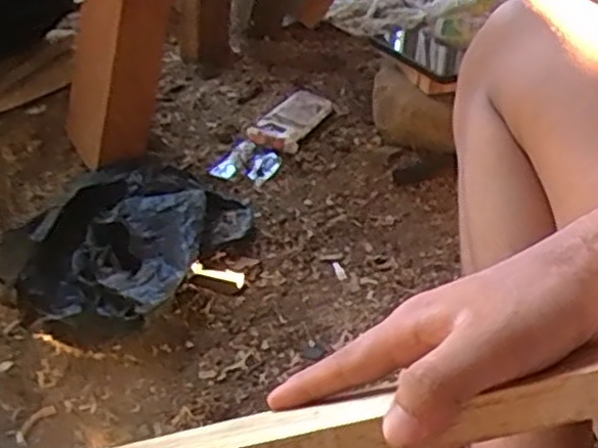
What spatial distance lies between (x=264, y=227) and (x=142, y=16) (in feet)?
0.984

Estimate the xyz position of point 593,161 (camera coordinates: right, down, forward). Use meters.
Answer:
(0.165, -0.035, 0.405)

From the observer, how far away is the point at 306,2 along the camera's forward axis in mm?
1281

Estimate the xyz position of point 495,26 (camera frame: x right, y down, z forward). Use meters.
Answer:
(0.133, -0.135, 0.492)

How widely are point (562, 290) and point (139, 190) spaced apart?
0.645 m

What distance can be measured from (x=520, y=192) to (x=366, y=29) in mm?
872

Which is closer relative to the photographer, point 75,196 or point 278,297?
point 278,297

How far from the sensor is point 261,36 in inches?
50.32

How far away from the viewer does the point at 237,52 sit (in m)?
1.232

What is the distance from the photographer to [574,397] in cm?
26.6

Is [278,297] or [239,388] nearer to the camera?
[239,388]

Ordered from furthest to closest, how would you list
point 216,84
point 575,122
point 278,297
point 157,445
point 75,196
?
point 216,84, point 75,196, point 278,297, point 575,122, point 157,445

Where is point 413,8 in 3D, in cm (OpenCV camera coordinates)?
(21.0, -39.6, 133.7)

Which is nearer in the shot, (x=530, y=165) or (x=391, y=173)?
(x=530, y=165)

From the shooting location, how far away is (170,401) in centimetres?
67.7

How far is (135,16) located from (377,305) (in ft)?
1.456

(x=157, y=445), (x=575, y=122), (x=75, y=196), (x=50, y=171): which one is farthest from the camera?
(x=50, y=171)

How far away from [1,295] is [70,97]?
404 mm

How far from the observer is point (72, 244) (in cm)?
81.0

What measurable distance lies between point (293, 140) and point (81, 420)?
45.1 centimetres

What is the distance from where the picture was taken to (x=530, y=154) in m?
0.430

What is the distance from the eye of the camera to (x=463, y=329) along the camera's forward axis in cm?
27.6

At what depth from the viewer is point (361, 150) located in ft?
3.096
